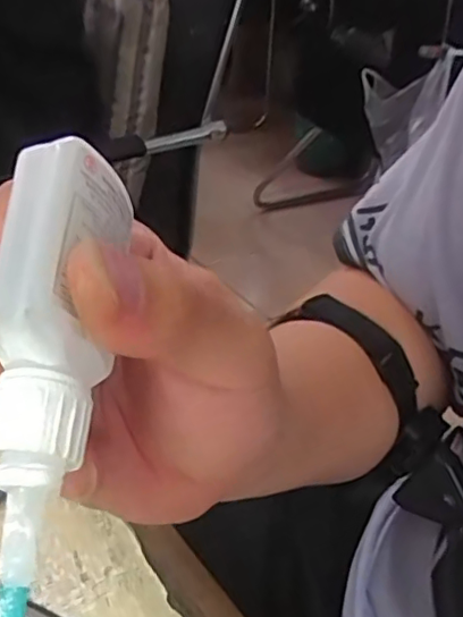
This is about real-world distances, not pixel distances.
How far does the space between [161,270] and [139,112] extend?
893 mm

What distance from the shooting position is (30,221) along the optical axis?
5.67 inches

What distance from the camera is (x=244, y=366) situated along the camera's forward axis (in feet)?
0.56

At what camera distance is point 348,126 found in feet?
6.31

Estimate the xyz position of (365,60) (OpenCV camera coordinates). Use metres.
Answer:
(0.308, -0.574, 1.701)

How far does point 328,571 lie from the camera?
41.7cm

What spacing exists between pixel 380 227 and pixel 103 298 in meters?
0.28

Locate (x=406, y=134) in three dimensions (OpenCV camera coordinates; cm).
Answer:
(41.0, -40.2, 169.7)

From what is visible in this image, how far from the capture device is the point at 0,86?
84.5cm

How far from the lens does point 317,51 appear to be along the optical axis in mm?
1858

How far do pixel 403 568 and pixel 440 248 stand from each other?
163 millimetres

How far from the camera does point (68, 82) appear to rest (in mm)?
912

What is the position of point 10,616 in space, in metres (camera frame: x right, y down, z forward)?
(-0.044, 0.062, 0.117)

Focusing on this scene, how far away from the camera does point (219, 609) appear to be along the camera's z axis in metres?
0.28

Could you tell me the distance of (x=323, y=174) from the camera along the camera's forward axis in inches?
90.69

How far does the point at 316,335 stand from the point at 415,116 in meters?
1.44
